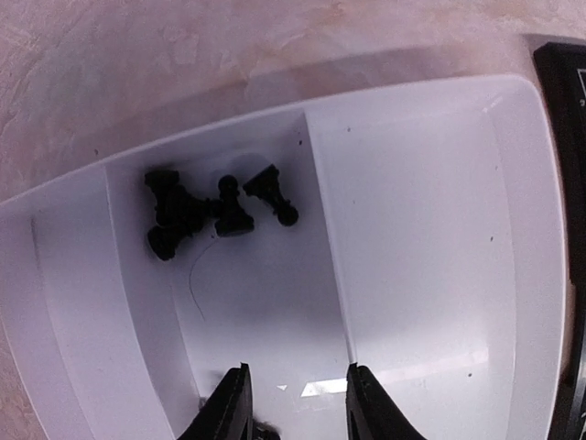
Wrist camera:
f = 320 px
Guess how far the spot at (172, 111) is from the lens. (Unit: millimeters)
141 mm.
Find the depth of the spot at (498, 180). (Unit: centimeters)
11.9 cm.
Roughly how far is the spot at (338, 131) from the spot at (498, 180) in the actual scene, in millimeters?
73 mm.
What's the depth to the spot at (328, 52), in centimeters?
12.9 cm.
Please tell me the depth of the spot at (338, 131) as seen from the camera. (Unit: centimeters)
12.9 cm.
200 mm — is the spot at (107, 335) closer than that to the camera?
Yes.
